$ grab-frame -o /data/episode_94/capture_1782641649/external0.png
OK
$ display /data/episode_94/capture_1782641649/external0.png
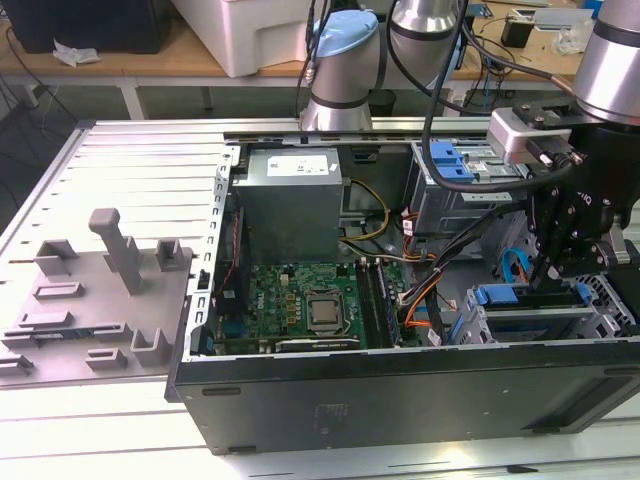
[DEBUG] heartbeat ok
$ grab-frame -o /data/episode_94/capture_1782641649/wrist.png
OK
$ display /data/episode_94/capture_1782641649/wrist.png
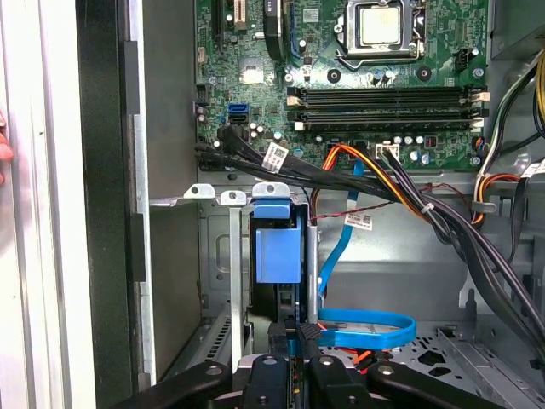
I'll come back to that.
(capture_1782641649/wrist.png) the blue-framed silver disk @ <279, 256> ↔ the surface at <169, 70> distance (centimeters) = 16
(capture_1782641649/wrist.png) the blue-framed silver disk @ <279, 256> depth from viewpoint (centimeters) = 16
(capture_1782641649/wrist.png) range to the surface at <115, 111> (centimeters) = 14
